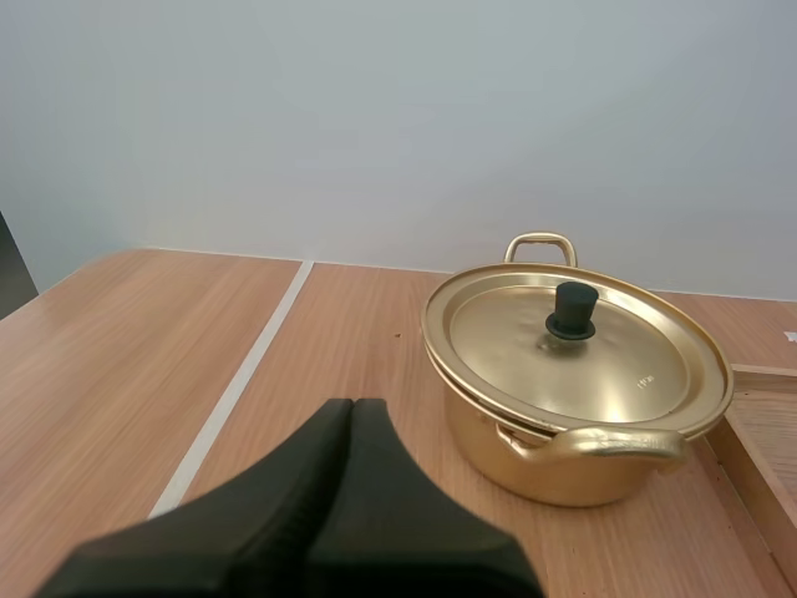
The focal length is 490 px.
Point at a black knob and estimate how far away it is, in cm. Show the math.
Pixel: (568, 323)
Endpoints: (569, 340), (575, 281)
Size in the image = √((575 − 569)² + (340 − 281)²) = 59 px
Real size ≈ 3.3 cm
Distance from the camera = focal length × real size ÷ size in the image = 490 × 3.3 ÷ 59 = 27.4 cm
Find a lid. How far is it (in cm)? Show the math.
Pixel: (561, 348)
Endpoints: (452, 277), (700, 432)
Size in the image = √((700 − 452)² + (432 − 277)²) = 292 px
Real size ≈ 16.7 cm
Distance from the camera = focal length × real size ÷ size in the image = 490 × 16.7 ÷ 292 = 28.0 cm
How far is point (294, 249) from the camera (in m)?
0.505
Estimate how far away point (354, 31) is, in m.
0.391
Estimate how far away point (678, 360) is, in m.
0.269
